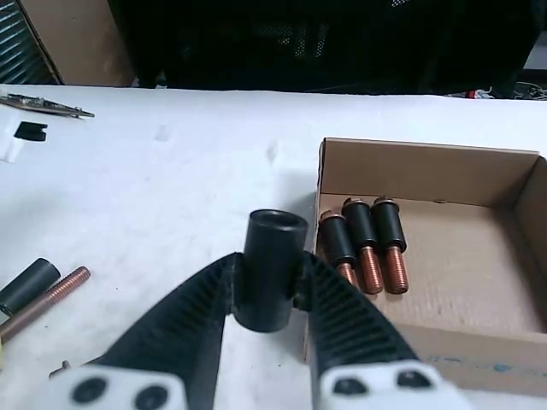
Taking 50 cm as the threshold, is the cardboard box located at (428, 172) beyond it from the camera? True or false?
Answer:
False
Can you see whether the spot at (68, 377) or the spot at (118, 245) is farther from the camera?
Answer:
From the camera's viewpoint, the farther of the spot at (68, 377) and the spot at (118, 245) is the spot at (118, 245).
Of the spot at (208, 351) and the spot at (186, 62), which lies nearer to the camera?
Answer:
In the comparison between the spot at (208, 351) and the spot at (186, 62), the closer to the camera is the spot at (208, 351).
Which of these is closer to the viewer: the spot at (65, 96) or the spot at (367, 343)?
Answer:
Of the spot at (65, 96) and the spot at (367, 343), the camera is closer to the spot at (367, 343).
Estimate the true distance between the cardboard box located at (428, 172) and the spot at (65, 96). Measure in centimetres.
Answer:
The vector from the cardboard box located at (428, 172) to the spot at (65, 96) has a length of 39.1 cm.
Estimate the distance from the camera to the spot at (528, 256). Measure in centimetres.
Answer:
In this image, the depth of the spot at (528, 256) is roughly 25.8 cm.
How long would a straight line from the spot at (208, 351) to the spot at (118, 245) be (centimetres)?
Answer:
As the crow flies, the spot at (208, 351) to the spot at (118, 245) is 19.7 cm.
